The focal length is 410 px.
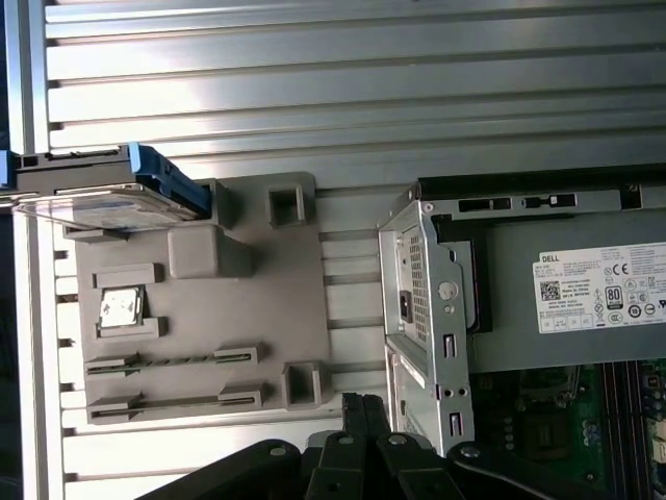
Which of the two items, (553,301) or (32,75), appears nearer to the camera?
(553,301)

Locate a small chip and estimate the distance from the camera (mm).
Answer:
(120,304), 354 mm

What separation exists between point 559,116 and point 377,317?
0.829 feet

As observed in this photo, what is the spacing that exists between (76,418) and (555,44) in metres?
0.558

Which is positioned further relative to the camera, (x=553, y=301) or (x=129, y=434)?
(x=129, y=434)

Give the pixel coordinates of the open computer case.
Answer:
(416, 314)

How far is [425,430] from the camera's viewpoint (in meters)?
0.231

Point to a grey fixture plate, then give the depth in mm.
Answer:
(272, 302), 364 mm

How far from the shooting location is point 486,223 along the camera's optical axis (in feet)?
0.688

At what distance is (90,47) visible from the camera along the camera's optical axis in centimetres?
37.9

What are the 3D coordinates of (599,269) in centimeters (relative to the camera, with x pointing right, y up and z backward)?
(14.2, -0.7, -21.6)

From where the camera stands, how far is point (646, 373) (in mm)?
350

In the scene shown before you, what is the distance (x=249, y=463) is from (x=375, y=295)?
281mm

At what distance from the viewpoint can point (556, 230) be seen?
21.7 cm

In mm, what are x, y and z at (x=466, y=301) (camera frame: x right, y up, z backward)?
(66, -23, -202)

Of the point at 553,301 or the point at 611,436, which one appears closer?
the point at 553,301

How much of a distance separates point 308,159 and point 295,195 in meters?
0.051

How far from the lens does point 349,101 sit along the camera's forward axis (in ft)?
1.242

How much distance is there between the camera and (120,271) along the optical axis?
0.354 m

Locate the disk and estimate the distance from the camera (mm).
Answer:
(105,192), 227 mm

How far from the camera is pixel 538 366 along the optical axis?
214mm
